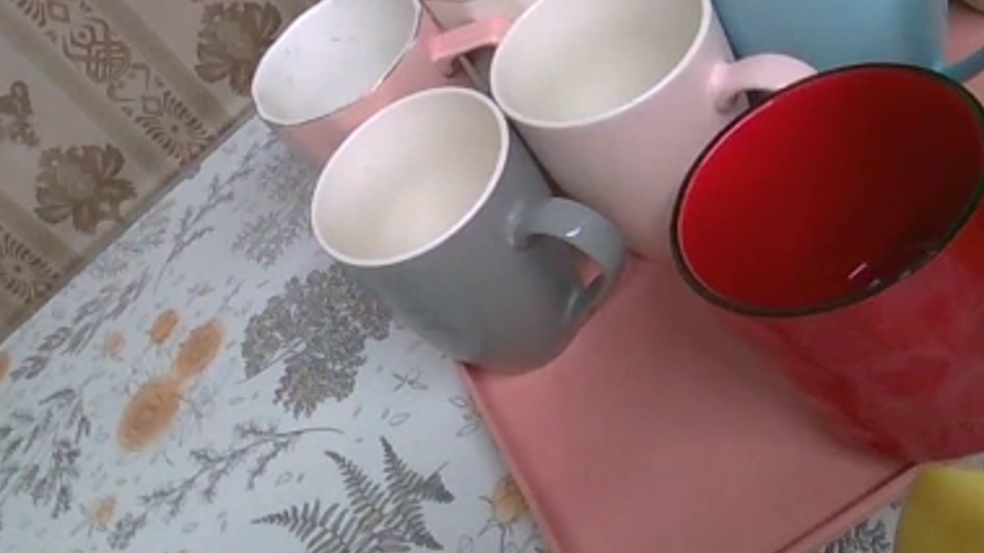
Operator: Which of these two is closer to the gripper's fingertips: the pale pink mug at 364,48 or the pink tray at 676,473?
Robot: The pink tray
Operator: For a robot that picked up the pink tray at 676,473, which way would it carry it to reach the red mug at 842,221, left or right in the frame?
Robot: Right
Operator: With respect to the image's vertical axis, is the red mug at 842,221 displaced down or up from the pale pink mug at 364,48?
Robot: Down
